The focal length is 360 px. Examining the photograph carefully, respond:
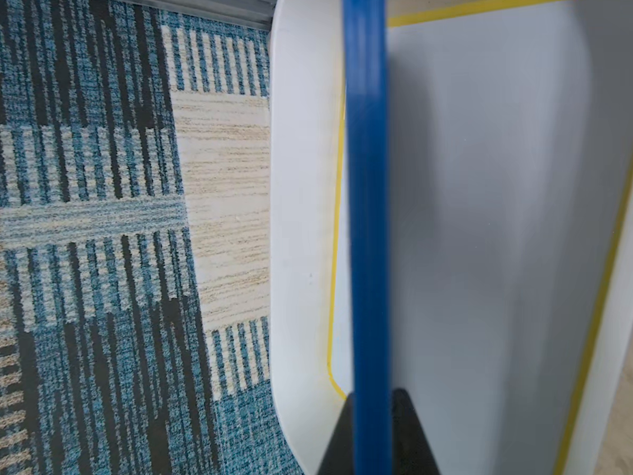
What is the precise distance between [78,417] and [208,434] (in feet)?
0.389

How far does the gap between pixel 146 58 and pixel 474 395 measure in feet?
1.449

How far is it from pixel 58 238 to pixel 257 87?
0.848 feet

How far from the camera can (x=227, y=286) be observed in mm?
439

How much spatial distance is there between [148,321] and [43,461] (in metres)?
0.124

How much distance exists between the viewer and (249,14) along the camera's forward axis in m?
0.450

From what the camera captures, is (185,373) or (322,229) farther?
(185,373)

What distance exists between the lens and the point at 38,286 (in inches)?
14.52

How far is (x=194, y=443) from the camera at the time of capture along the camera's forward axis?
16.37 inches

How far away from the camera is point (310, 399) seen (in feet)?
1.131

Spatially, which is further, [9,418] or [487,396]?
[9,418]

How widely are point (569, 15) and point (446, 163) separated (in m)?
0.094

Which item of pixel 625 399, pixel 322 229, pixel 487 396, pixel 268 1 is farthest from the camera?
pixel 268 1

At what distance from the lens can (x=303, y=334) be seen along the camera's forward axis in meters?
0.339

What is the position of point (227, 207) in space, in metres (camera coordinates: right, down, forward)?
(-0.099, -0.035, 0.444)

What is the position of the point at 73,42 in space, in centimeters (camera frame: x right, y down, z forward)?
(-23.4, -18.2, 38.8)

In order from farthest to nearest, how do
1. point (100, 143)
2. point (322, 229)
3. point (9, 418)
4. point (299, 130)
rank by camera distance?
point (100, 143)
point (9, 418)
point (322, 229)
point (299, 130)

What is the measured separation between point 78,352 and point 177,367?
0.086 metres

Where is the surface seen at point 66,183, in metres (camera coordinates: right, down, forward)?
(-0.230, -0.050, 0.381)

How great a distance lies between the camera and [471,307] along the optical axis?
21.5 centimetres

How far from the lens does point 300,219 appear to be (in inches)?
12.29

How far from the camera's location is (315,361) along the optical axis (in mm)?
349

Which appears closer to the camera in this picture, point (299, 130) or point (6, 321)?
point (299, 130)
